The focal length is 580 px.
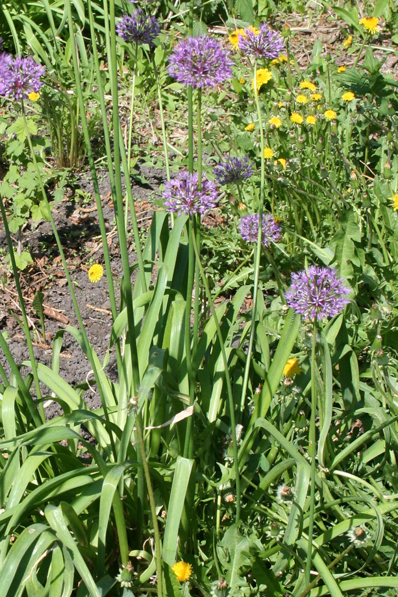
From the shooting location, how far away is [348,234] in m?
2.12

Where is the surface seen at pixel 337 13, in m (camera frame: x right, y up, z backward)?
(1.07, 2.20, -4.48)

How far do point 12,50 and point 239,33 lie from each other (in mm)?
2786

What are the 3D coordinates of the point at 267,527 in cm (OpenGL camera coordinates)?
(19, -65, -164)

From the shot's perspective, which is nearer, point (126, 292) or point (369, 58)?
point (126, 292)

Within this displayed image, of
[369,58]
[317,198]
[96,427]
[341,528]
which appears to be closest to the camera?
[341,528]

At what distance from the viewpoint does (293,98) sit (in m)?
3.29

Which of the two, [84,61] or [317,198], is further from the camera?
[84,61]

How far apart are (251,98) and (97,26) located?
4.06 feet

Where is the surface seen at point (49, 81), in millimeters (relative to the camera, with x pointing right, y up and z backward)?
(-945, 1375, -3674)

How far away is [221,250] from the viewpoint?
2.88m

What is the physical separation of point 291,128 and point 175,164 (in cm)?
77

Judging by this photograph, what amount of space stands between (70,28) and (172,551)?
1.27m

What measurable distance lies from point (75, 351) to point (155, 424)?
37.5 inches

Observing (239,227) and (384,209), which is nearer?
(239,227)

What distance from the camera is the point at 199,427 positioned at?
1823mm

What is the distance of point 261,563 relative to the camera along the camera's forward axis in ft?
4.82

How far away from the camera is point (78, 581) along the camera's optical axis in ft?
5.06

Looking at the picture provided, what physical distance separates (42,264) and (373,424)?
187cm

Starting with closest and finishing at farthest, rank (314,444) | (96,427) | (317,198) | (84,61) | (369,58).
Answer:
(314,444) → (96,427) → (317,198) → (369,58) → (84,61)

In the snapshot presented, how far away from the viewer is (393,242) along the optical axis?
242cm

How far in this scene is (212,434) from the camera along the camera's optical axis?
1.77m

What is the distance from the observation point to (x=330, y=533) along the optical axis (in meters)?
1.51
